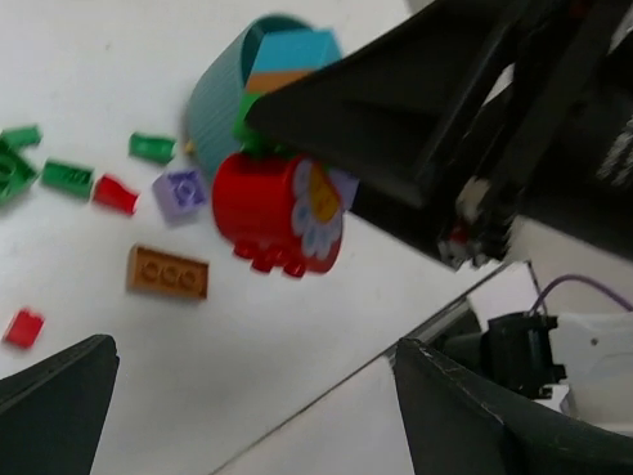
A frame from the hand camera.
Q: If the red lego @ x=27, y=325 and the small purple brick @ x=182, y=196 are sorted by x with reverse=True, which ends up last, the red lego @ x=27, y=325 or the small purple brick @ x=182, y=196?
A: The red lego.
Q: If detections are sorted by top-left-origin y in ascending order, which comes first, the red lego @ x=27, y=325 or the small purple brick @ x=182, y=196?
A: The small purple brick.
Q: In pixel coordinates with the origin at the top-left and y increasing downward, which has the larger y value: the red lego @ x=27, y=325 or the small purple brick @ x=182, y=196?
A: The red lego.
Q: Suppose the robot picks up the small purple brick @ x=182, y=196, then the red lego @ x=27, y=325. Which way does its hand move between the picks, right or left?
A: Left.
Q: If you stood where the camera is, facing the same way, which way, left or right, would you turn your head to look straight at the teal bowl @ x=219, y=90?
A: Left.
